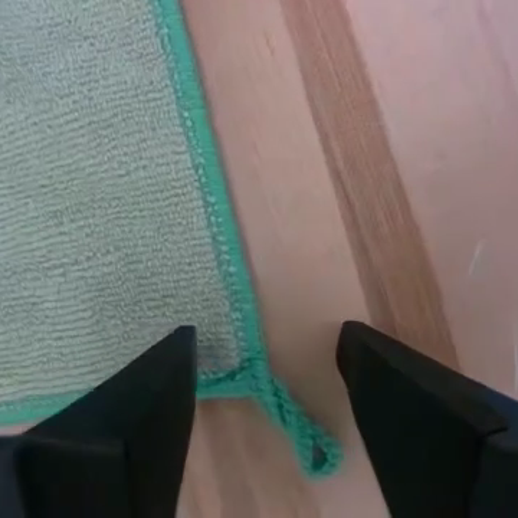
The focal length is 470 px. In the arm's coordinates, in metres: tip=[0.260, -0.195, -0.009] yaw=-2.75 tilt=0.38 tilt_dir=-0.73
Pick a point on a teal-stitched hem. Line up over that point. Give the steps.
Teal-stitched hem: at (246, 382)
Spot straight below the gripper: (267, 345)
Gap right in the image: about -0.005 m
Gap up in the image: about -0.009 m
Image right, in the arm's axes = (cos(yaw), sin(yaw)) = (cos(-2.75), sin(-2.75)) = (-0.924, -0.382)
Image up, in the arm's axes = (-sin(yaw), cos(yaw)) = (0.382, -0.924)
Move = gap right * image right + gap up * image up = -0.005 * (-0.924, -0.382) + (-0.009) * (0.382, -0.924) = (0.001, 0.010) m
Target = tip + move = (0.260, -0.195) + (0.001, 0.010) = (0.261, -0.185) m
Length of the move = sqrt(0.001^2 + 0.010^2) = 0.010 m
Lined up before moving (within 0.02 m)? 0.010 < 0.02, so yes
